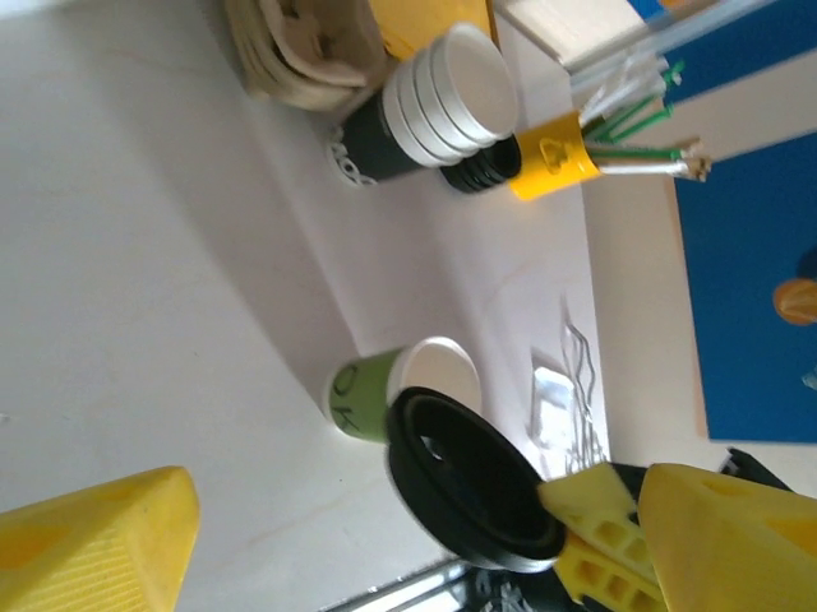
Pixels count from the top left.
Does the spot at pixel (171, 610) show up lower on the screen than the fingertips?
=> Yes.
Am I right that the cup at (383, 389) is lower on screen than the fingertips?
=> No.
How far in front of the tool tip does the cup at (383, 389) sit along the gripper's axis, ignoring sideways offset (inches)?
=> 8.7 in or so.
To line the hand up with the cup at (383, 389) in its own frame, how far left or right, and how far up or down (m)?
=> Shift 0.021 m left and 0.133 m down.
